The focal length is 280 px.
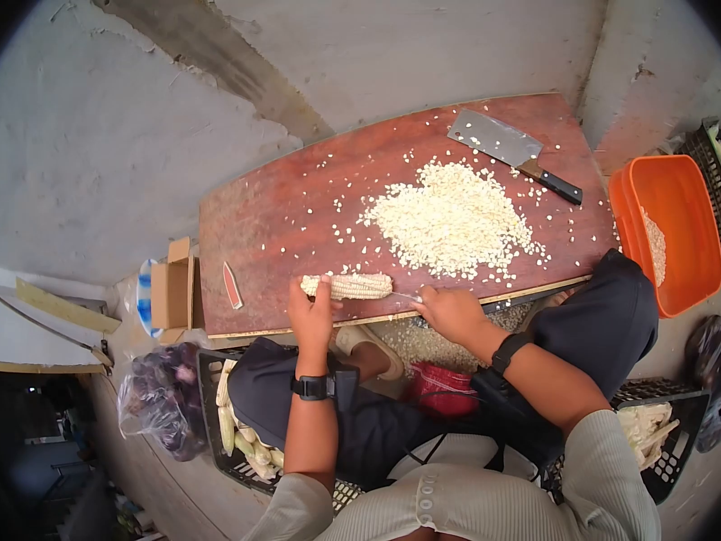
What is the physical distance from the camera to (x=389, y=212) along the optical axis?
19.58 inches

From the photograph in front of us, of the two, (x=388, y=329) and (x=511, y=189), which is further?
(x=388, y=329)

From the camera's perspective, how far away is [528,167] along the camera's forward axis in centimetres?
41.8

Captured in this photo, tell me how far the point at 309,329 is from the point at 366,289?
0.115 m

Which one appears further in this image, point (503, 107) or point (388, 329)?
point (388, 329)

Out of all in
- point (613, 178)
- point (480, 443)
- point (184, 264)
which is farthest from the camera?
point (184, 264)

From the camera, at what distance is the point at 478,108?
1.499 ft

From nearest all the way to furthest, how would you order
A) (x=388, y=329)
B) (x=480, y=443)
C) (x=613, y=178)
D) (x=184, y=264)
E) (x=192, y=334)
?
(x=480, y=443) → (x=613, y=178) → (x=388, y=329) → (x=184, y=264) → (x=192, y=334)

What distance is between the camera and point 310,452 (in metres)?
0.334

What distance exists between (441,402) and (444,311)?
0.271m

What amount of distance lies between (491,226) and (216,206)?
65.9cm

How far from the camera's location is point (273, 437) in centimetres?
40.6

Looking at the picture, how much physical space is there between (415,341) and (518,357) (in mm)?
444

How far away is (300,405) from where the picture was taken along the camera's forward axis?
0.356 meters

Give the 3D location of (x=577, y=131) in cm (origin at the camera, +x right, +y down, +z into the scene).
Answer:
(45.8, -29.5, 38.9)

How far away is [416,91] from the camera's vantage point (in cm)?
47.1

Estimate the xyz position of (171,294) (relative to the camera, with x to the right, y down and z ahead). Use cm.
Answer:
(-71.5, 9.0, 86.5)

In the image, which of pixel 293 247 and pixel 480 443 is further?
pixel 293 247

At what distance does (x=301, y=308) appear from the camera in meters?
0.385

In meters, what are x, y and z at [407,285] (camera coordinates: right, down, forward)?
(0.084, 0.026, 0.492)

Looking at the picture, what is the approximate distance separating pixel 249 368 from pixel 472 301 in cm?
36.8

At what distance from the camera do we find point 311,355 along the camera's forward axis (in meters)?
0.372

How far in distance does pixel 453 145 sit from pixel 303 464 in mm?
604
